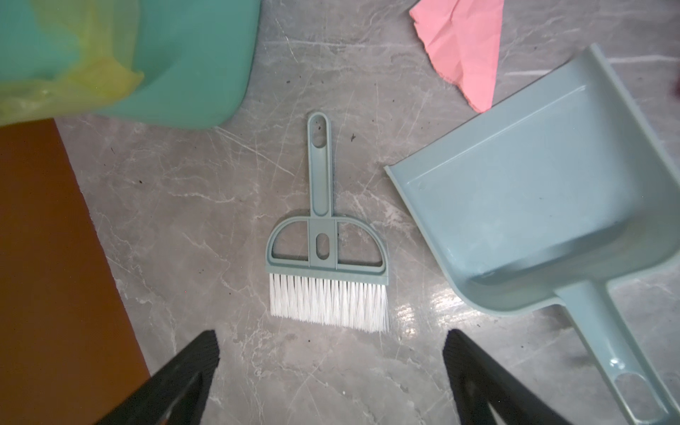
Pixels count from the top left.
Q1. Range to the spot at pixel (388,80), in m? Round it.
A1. 0.18 m.

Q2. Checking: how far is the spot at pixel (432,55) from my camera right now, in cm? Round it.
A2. 17 cm.

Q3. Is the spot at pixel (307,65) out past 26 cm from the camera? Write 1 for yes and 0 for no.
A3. 0

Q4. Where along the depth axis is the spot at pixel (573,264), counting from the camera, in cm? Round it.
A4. 15 cm.

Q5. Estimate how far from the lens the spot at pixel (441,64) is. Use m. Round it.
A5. 0.16 m.

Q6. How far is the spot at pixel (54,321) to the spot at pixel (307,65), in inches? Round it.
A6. 15 in.

